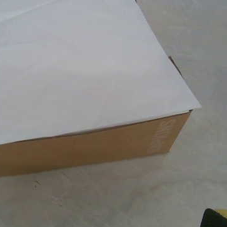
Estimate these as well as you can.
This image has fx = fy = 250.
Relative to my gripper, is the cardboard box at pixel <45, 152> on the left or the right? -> left
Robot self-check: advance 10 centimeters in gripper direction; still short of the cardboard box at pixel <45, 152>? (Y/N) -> N
